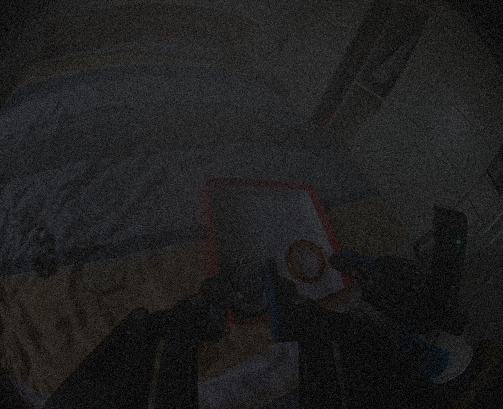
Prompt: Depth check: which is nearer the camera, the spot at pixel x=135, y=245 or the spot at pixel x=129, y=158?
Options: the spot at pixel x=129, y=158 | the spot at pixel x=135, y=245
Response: the spot at pixel x=135, y=245

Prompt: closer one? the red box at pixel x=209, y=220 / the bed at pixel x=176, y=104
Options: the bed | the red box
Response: the red box

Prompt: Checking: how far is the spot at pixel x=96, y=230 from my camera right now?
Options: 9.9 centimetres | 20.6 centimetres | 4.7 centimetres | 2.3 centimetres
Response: 20.6 centimetres

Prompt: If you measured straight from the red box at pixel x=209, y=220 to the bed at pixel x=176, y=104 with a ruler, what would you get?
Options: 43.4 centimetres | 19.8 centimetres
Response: 43.4 centimetres

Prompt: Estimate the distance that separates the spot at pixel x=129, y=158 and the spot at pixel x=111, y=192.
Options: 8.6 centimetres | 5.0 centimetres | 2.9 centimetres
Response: 8.6 centimetres

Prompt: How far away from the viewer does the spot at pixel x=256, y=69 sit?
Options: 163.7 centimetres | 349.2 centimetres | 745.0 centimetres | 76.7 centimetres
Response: 163.7 centimetres

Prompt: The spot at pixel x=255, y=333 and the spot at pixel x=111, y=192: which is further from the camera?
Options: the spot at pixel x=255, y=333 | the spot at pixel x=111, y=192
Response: the spot at pixel x=111, y=192

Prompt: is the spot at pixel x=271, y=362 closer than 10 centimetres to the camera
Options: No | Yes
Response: No

